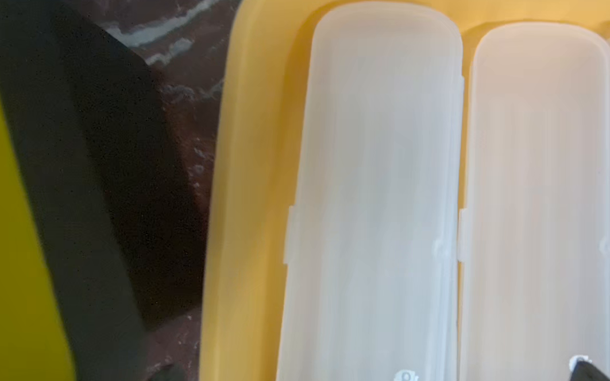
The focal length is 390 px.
1. Can you see whether the spot at pixel (54, 268) or the spot at pixel (544, 156) is farther from the camera? Answer in a sentence.
Depth comparison of the spot at pixel (54, 268) and the spot at pixel (544, 156): the farther is the spot at pixel (544, 156).
2. what depth is the spot at pixel (587, 264) at
In millimeters, please. Answer in a sentence.
Along the camera's viewing axis, the spot at pixel (587, 264) is 172 millimeters out.
3. How far does the spot at pixel (544, 156) sit from the spot at pixel (225, 261) in millimeters? Answer in a sentence.
The distance of the spot at pixel (225, 261) from the spot at pixel (544, 156) is about 160 millimeters.
4. From where this photo was taken, how far away is the spot at pixel (578, 169) in millimeters? Answer in a sentence.
Along the camera's viewing axis, the spot at pixel (578, 169) is 175 millimeters out.
